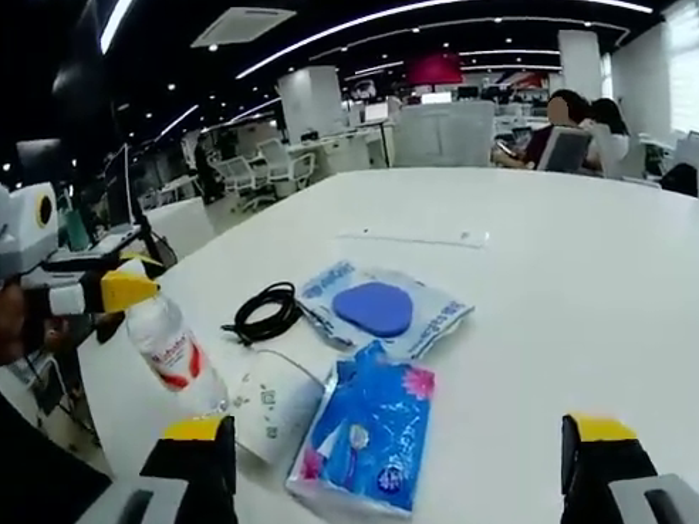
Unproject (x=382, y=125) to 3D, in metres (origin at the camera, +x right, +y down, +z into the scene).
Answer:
(0.374, -1.721, 3.469)

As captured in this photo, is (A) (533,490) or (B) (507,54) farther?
(B) (507,54)

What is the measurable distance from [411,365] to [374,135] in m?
3.826

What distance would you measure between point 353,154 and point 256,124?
3.197 meters

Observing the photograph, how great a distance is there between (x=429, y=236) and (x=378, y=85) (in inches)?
137.26

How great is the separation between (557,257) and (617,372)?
0.235m

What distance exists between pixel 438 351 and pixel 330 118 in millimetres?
5935

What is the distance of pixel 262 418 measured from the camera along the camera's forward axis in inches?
8.00

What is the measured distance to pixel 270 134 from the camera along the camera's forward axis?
227.26 inches

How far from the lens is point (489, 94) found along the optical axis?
4.484 m

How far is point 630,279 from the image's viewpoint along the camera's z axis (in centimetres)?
28.7

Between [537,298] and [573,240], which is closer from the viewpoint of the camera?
[537,298]

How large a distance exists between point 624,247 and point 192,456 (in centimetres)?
59.9

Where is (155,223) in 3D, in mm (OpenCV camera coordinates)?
(-1298, -275, 1675)

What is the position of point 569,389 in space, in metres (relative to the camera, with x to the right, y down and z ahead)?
(0.194, 0.113, 0.196)

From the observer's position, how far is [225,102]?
17.788 ft

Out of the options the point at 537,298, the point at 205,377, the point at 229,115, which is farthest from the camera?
the point at 229,115

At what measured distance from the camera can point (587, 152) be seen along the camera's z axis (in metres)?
1.205

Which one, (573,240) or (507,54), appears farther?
(507,54)

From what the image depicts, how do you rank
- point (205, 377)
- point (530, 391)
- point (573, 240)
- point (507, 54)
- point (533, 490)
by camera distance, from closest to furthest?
point (533, 490)
point (530, 391)
point (205, 377)
point (573, 240)
point (507, 54)

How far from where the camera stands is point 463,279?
38.9cm

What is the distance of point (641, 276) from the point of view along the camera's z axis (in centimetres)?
28.3

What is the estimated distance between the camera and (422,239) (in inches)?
20.70
